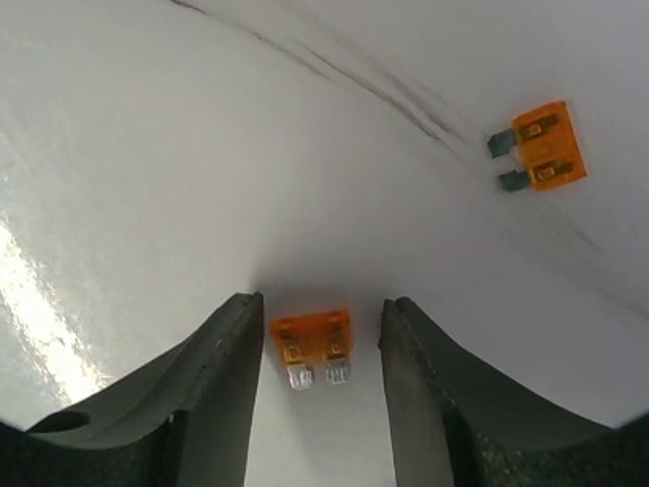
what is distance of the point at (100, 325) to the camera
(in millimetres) 155
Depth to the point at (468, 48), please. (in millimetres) 138
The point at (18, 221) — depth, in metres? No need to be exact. 0.15
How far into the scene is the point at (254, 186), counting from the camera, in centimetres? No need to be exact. 15
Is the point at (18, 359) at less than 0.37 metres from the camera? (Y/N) Y
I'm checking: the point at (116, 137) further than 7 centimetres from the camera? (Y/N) Y
